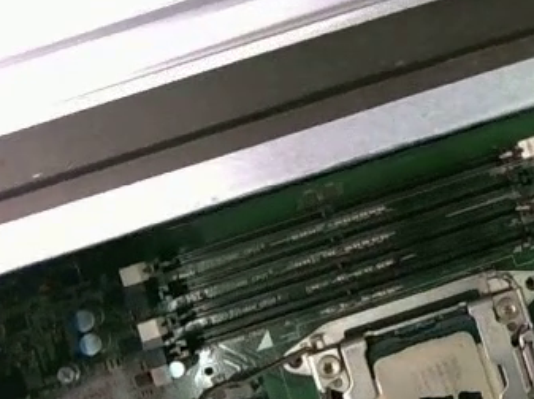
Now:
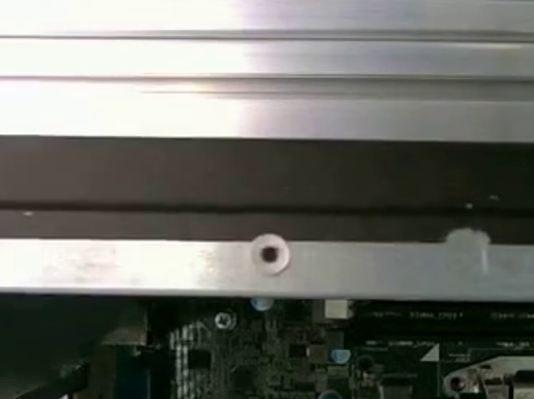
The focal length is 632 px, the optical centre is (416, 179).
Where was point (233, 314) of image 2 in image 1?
[75, 365]
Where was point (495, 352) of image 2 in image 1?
[320, 321]
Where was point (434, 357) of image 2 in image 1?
[268, 343]
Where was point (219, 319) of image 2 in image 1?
[62, 374]
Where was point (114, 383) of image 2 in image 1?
out of view
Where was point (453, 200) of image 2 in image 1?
moved
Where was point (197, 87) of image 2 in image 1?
out of view
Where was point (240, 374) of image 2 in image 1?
out of view
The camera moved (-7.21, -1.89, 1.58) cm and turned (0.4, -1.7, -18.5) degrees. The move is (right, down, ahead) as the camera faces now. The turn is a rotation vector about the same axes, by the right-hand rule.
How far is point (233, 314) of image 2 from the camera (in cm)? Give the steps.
Same point in image 1: (75, 365)
Lens distortion: small
With the camera's turn undone = (75, 365) rotated by (-0.4, 1.7, 18.5) degrees = (57, 253)
Parallax in x = 57 - 233 = -176 px
Pixels from centre = 57 - 416 = -359 px
Depth = (focal length * move right - pixels from centre * move ahead) / parallax = (632 * (-7.21) - (-359) * 1.58) / (-176) = (-4556.72 - (-567.22)) / (-176) = -3989.5 / (-176) = 22.7 cm
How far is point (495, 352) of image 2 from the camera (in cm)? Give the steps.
Same point in image 1: (320, 321)
Lens distortion: small
With the camera's turn undone = (320, 321) rotated by (-0.4, 1.7, 18.5) degrees = (298, 290)
Parallax in x = 298 - 495 = -197 px
Pixels from centre = 298 - 416 = -118 px
Depth = (focal length * move right - pixels from centre * move ahead) / parallax = (632 * (-7.21) - (-118) * 1.58) / (-197) = (-4556.72 - (-186.44)) / (-197) = -4370.28 / (-197) = 22.2 cm
